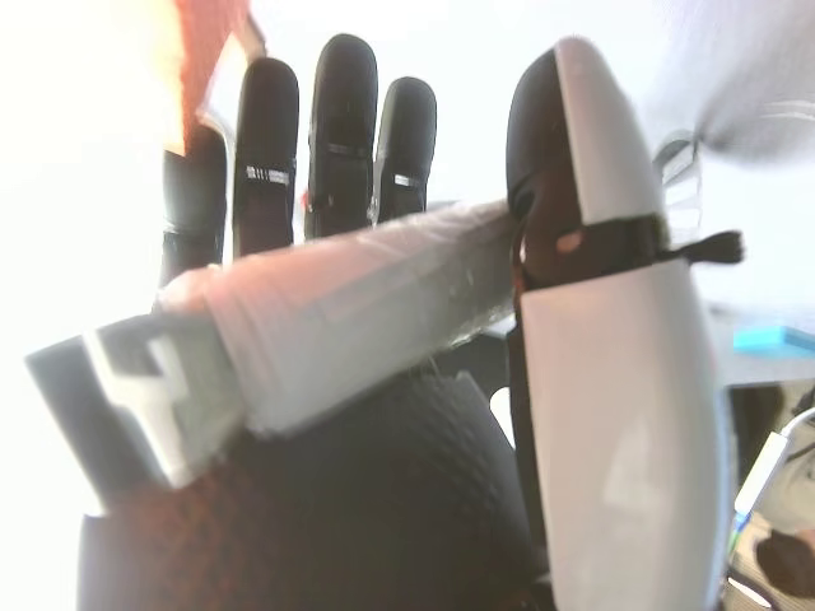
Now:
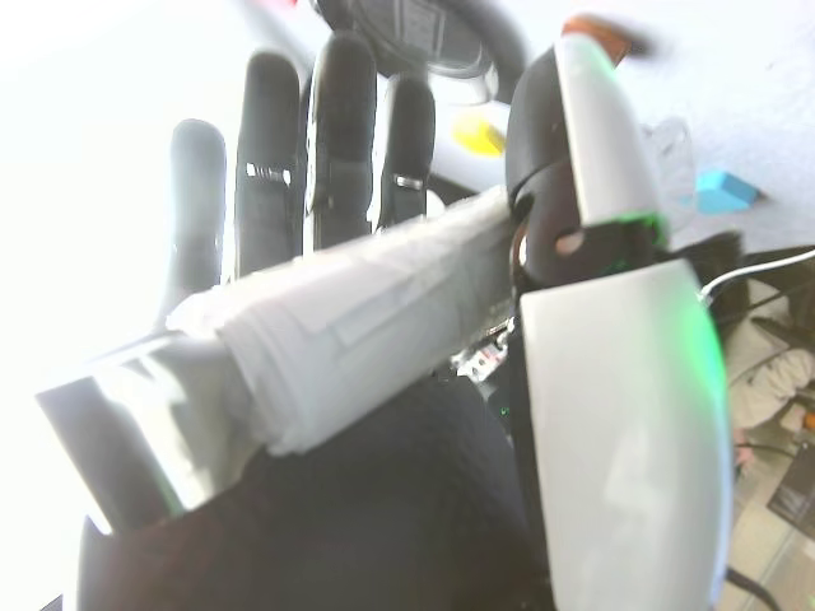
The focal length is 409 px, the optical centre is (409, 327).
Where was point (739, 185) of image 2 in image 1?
[802, 338]
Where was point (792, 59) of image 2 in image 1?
out of view
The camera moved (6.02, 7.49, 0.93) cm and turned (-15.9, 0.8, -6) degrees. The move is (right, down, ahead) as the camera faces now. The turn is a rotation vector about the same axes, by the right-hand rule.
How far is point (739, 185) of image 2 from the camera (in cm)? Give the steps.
Same point in image 1: (802, 338)
Lens distortion: too large to triangulate
Depth ≈ 32.9 cm
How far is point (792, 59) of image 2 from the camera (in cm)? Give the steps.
Same point in image 1: out of view, so can't triangulate
Depth ≈ 20.1 cm
